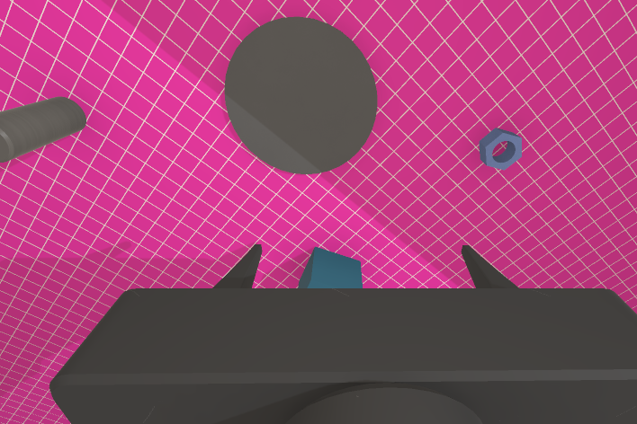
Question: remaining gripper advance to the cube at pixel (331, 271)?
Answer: approximately 9.0 centimetres

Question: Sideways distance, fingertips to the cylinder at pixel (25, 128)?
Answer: left: 18.8 centimetres

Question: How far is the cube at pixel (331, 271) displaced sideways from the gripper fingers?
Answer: left: 2.0 centimetres

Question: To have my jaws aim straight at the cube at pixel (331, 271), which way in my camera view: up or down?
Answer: down

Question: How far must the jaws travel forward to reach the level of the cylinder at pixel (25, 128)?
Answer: approximately 6.7 centimetres

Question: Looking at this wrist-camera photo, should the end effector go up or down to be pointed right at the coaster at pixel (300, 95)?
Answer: up

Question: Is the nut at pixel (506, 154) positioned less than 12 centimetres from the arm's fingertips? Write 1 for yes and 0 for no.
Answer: 0

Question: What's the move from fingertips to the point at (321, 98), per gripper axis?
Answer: left: 2.3 centimetres, then up: 4.5 centimetres, then forward: 11.4 centimetres

